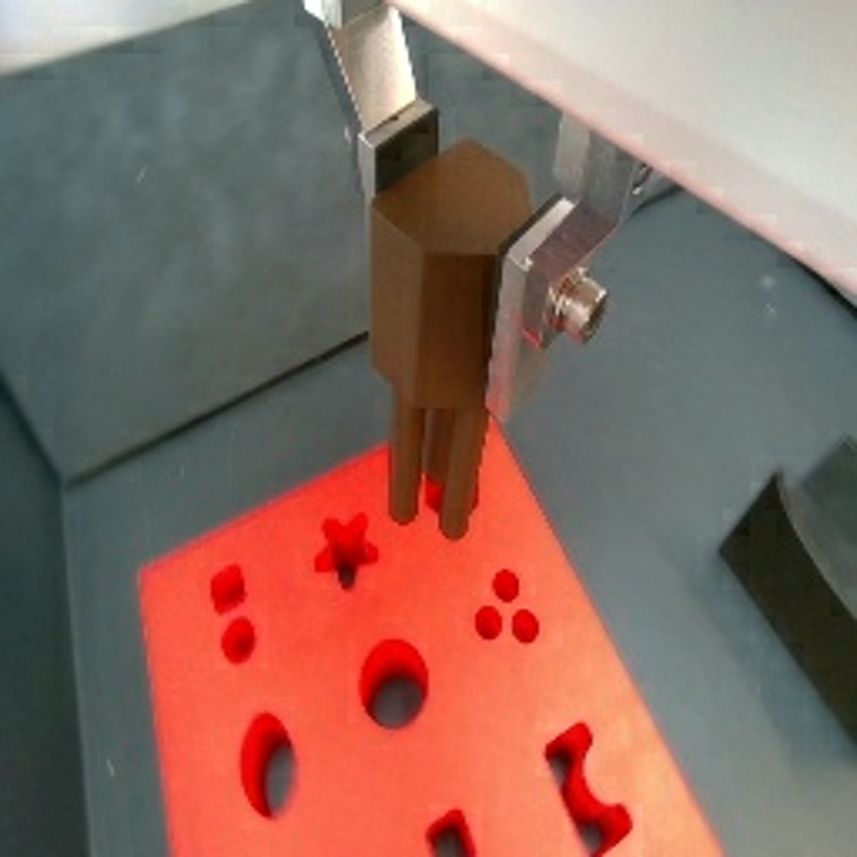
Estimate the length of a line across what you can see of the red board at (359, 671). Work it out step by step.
True size ≈ 24.1 cm
Edges: (156, 696), (611, 642)
Size in the image = √((611 - 156)² + (696 - 642)²) = 458 px
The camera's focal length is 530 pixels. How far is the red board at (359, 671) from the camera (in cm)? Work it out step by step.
Distance from the camera = focal length × true size / size in the image = 530 × 24.1 / 458 = 27.9 cm
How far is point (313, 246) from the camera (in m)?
0.419
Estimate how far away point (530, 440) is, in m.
0.400
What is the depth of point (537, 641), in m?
0.282
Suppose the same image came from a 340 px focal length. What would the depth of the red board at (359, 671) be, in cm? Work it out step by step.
Distance from the camera = focal length × true size / size in the image = 340 × 24.1 / 458 = 17.9 cm
